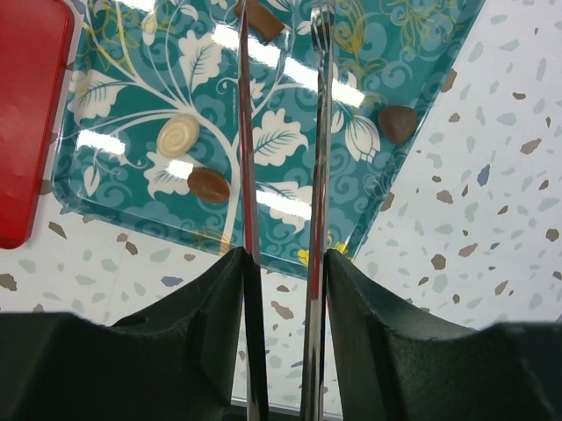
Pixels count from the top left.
Q1. What's the approach distance from the fingertips to the red lid near (36, 26)? Roughly is fine. Reply in plain English.
A1. 7 inches forward.

Q2. Left or right: where is the red lid near (36, 26) relative to the jaws? Reply in plain English.
A2. Left, as far as I can tell.

Q3. Where is the teal flower tray near (156, 61) left-right relative to the gripper fingers, and how far? Roughly is fine. Reply in plain English.
A3. About 4 inches left.

Q4. From the tips of the fingers, how far forward along the approach axis is the teal flower tray near (156, 61)? Roughly is fine. Reply in plain English.
A4. Roughly 7 inches ahead of the tips.

